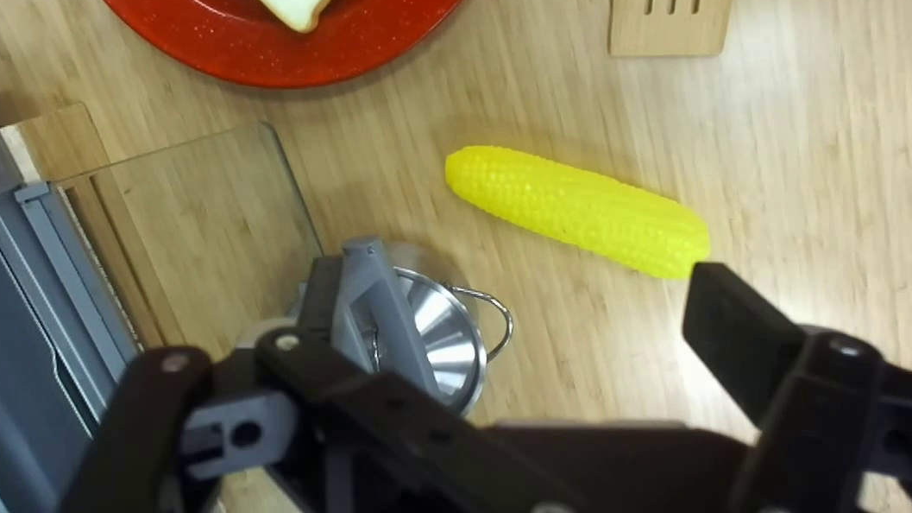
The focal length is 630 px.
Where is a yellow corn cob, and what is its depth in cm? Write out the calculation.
Location: (578, 212)
Opposite edges: (447, 157), (709, 256)
Size in the image = √((709 − 447)² + (256 − 157)²) = 280 px
Actual size ≈ 15.3 cm
Distance from the camera = focal length × actual size ÷ size in the image = 630 × 15.3 ÷ 280 = 34.4 cm
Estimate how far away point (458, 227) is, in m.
0.40
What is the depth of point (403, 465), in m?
0.08
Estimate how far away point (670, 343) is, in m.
0.41
